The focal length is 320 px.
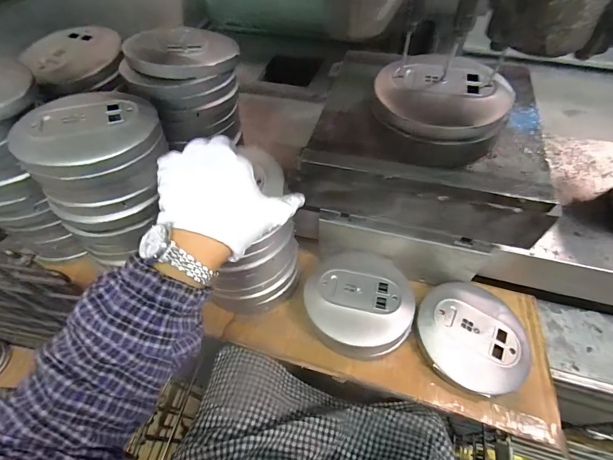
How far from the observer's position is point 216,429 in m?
0.50

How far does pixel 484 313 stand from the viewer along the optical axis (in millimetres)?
403

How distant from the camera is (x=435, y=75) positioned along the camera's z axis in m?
0.34

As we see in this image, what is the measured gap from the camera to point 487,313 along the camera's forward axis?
15.90 inches

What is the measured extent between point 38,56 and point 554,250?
0.70 metres

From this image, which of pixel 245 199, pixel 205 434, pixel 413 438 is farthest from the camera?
pixel 413 438

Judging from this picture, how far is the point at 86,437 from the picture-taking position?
0.708ft

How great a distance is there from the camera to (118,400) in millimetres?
231

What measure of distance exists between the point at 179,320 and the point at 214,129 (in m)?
0.28

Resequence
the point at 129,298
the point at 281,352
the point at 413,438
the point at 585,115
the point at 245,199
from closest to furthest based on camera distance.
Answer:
the point at 129,298 < the point at 245,199 < the point at 281,352 < the point at 413,438 < the point at 585,115

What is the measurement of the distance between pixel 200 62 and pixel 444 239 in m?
0.35

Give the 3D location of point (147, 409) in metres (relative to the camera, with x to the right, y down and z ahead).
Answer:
(-0.128, 0.145, 0.257)

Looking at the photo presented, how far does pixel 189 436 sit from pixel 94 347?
391mm

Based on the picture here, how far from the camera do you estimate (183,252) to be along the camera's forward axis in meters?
0.24

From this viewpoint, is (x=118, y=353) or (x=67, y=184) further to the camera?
(x=67, y=184)

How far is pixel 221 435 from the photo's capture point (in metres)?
0.49

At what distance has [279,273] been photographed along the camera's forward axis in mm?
399

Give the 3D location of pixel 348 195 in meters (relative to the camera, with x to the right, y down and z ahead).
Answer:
(0.049, -0.040, 0.373)

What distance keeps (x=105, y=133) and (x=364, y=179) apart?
264 millimetres

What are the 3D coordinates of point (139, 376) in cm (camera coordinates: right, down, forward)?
(-12.4, 10.9, 23.6)

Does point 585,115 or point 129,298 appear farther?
point 585,115

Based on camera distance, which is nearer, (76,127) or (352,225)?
(76,127)

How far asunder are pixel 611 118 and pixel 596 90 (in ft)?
0.43
